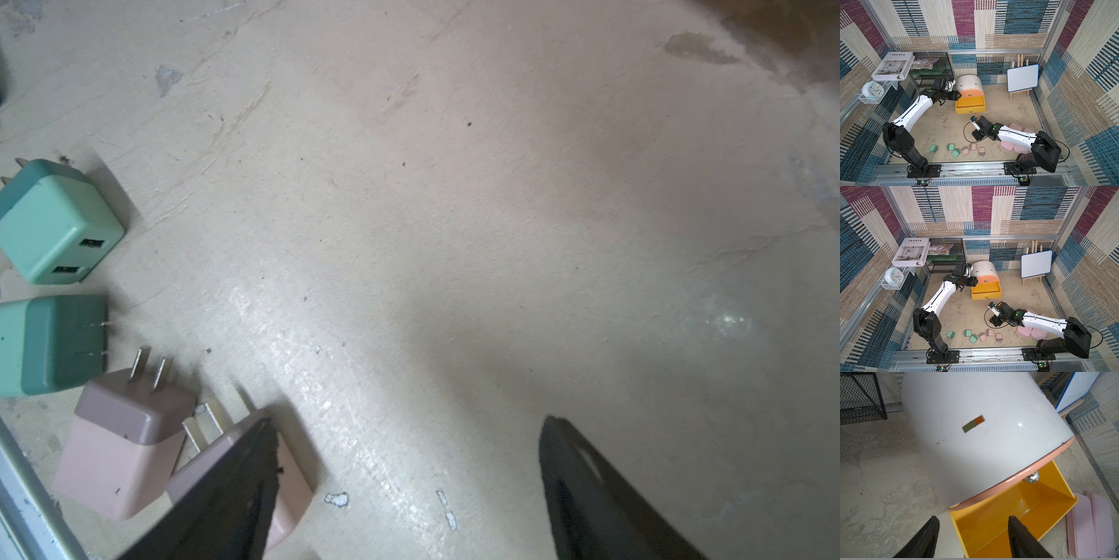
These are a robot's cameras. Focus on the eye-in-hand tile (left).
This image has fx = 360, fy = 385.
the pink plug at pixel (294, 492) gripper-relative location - Left by 5.2 cm; down by 7.5 cm; forward by 3.1 cm
